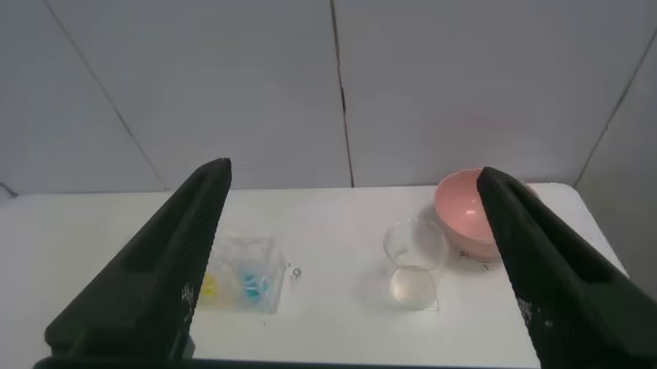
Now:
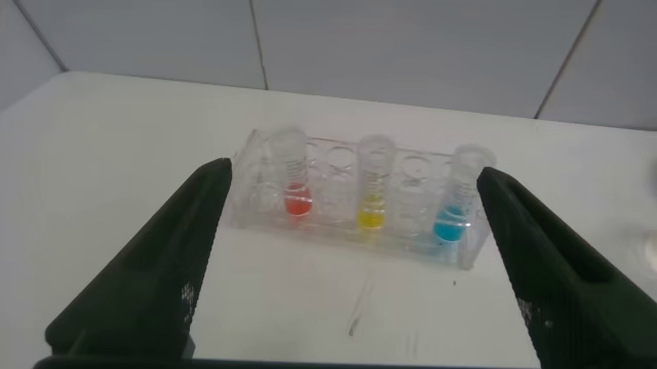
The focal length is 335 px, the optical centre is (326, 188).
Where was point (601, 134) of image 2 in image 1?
[393, 193]
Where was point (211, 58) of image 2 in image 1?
[119, 176]
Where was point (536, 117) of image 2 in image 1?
[352, 185]
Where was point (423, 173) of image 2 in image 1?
[235, 254]
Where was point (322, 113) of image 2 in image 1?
hidden
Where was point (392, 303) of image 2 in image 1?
[218, 344]
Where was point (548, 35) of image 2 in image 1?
[327, 139]
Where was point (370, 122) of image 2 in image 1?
[233, 208]
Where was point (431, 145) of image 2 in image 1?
[273, 220]
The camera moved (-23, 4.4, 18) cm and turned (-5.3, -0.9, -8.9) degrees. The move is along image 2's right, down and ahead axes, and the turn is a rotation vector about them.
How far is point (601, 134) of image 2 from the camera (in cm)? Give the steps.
Match in image 1: (393, 193)
Lens distortion: small
Without the rotation = (393, 193) rotated by (5.3, 0.9, 8.9) degrees = (399, 173)
Shift in x = 399 - 601 = -202 px
Pixels from centre = 399 - 326 = 73 px
Depth = (focal length * move right - pixels from centre * move ahead) / shift = (335 * (-23) - 73 * 18) / (-202) = (-7705 - 1314) / (-202) = -9019 / (-202) = 44.6 cm
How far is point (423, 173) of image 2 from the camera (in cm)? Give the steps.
Match in image 1: (235, 254)
Lens distortion: small
Without the rotation = (235, 254) rotated by (5.3, 0.9, 8.9) degrees = (235, 208)
Shift in x = 235 - 423 = -188 px
Pixels from centre = 235 - 326 = -91 px
Depth = (focal length * move right - pixels from centre * move ahead) / shift = (335 * (-23) - (-91) * 18) / (-188) = (-7705 - (-1638)) / (-188) = -6067 / (-188) = 32.3 cm
